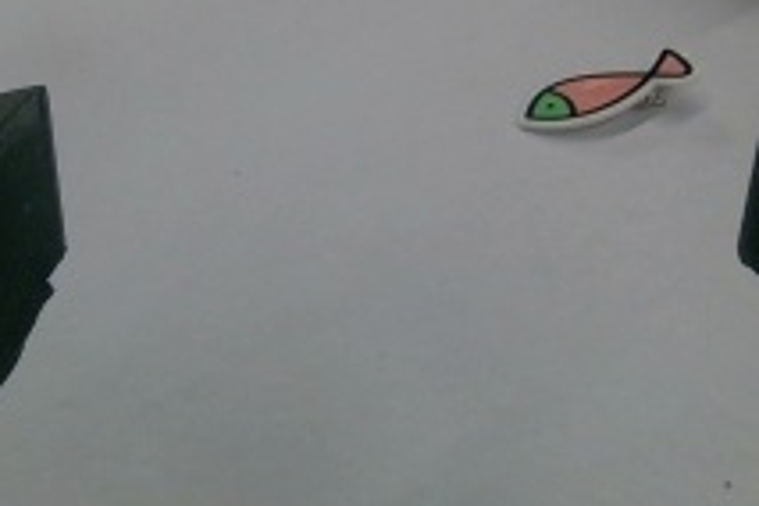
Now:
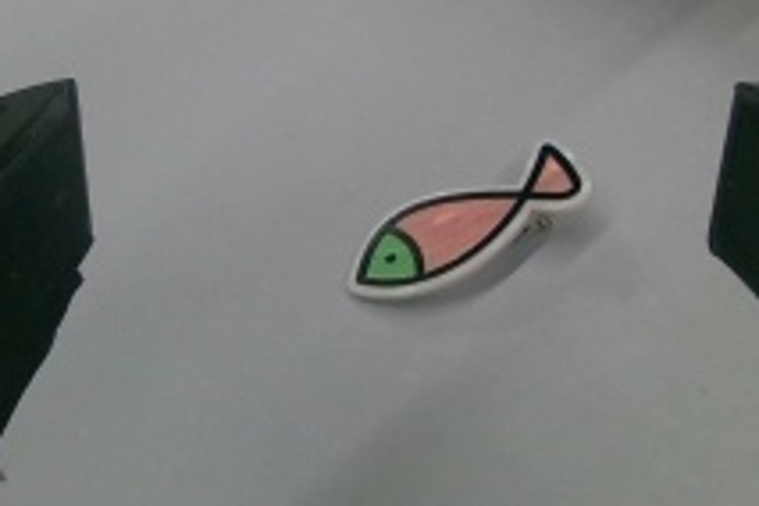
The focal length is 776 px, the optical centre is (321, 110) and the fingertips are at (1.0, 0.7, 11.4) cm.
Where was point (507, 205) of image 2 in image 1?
[636, 80]
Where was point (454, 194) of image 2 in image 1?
[597, 73]
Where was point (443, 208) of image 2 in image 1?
[589, 81]
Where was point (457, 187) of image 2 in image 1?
[599, 69]
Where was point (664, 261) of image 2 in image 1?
[745, 132]
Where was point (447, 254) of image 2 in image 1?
[592, 104]
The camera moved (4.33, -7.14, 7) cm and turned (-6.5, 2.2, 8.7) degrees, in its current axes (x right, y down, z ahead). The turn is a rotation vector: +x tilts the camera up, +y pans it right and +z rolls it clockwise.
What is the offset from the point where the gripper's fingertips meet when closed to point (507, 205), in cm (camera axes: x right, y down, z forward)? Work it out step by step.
Match in image 1: (636, 80)
Lens distortion: small
With the camera's turn undone = (636, 80) rotated by (6.5, -2.2, -8.7) degrees = (591, -53)
Parallax in y = -53 - 205 = -258 px
Pixels from centre = -53 - 110 = -163 px
Depth = (focal length × move down - pixels from centre × move ahead) / parallax = (776 × (-7.14) - (-163) × 7) / (-258) = (-5540.64 - (-1141)) / (-258) = -4399.64 / (-258) = 17.1 cm
Right of the camera = (x - centre x) × depth / focal length = (507 - 321) × 17.1 / 776 = 4.1 cm
Down from the camera = (y - centre y) × depth / focal length = (205 - 110) × 17.1 / 776 = 2.1 cm
From the fingertips = (right, down, depth) - fingertips = (4.1, 2.1, 17.1) - (1.0, 0.7, 11.4) = (3.1, 1.4, 5.7) cm
Would the fingertips close on that exact spot? no
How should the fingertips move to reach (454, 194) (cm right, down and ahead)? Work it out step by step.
Match in image 1: (597, 73)
Lens distortion: small
With the camera's turn undone = (597, 73) rotated by (6.5, -2.2, -8.7) degrees = (552, -54)
Parallax in y = -54 - 194 = -248 px
Pixels from centre = -54 - 110 = -164 px
Depth = (focal length × move down - pixels from centre × move ahead) / parallax = (776 × (-7.14) - (-164) × 7) / (-248) = (-5540.64 - (-1148)) / (-248) = -4392.64 / (-248) = 17.7 cm
Right of the camera = (x - centre x) × depth / focal length = (454 - 321) × 17.7 / 776 = 3.0 cm
Down from the camera = (y - centre y) × depth / focal length = (194 - 110) × 17.7 / 776 = 1.9 cm
From the fingertips = (right, down, depth) - fingertips = (3.0, 1.9, 17.7) - (1.0, 0.7, 11.4) = (2.0, 1.2, 6.3) cm
Would the fingertips close on that exact spot? no
